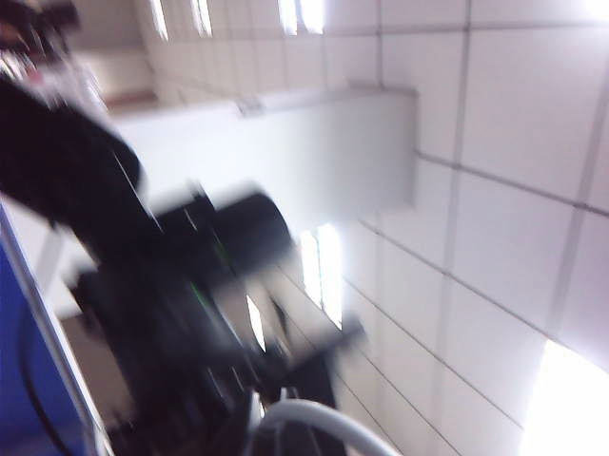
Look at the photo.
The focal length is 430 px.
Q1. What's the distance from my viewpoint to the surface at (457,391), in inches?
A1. 86.9

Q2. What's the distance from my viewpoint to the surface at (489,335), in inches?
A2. 75.3

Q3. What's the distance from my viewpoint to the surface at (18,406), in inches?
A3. 26.8

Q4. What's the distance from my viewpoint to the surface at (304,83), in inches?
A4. 99.7

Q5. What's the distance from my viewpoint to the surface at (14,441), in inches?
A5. 27.7

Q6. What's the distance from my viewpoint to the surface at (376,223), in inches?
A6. 95.6

